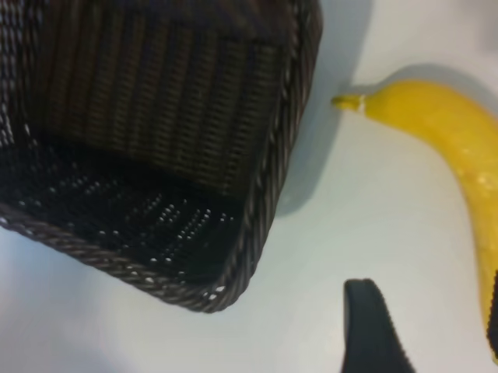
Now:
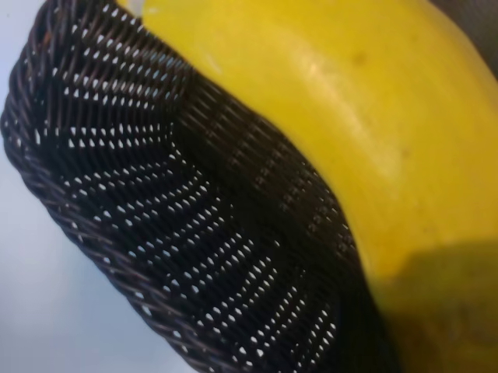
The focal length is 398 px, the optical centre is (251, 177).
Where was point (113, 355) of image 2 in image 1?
[50, 305]
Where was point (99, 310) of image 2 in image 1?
[31, 277]
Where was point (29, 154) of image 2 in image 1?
out of view
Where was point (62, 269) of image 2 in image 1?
[0, 260]
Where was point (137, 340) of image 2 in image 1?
[61, 286]
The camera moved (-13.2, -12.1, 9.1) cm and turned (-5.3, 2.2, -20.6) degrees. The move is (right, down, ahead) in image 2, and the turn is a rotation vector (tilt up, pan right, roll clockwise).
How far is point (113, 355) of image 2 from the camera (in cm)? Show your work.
In image 1: (50, 305)
Lens distortion: small
Corrected for the turn = (50, 305) rotated by (5.3, -2.2, 20.6) degrees = (8, 187)
Disparity in y = 187 - 355 = -168 px
Pixels from centre = 187 - 177 = 10 px
Depth = (focal length × move down - pixels from centre × move ahead) / disparity = (398 × (-12.1) - 10 × 9.1) / (-168) = (-4815.8 - 91) / (-168) = -4906.8 / (-168) = 29.2 cm
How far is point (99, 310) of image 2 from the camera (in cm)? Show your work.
In image 1: (31, 277)
Lens distortion: small
Corrected for the turn = (31, 277) rotated by (5.3, -2.2, 20.6) degrees = (-2, 154)
Disparity in y = 154 - 310 = -156 px
Pixels from centre = 154 - 177 = -23 px
Depth = (focal length × move down - pixels from centre × move ahead) / disparity = (398 × (-12.1) - (-23) × 9.1) / (-156) = (-4815.8 - (-209.3)) / (-156) = -4606.5 / (-156) = 29.5 cm
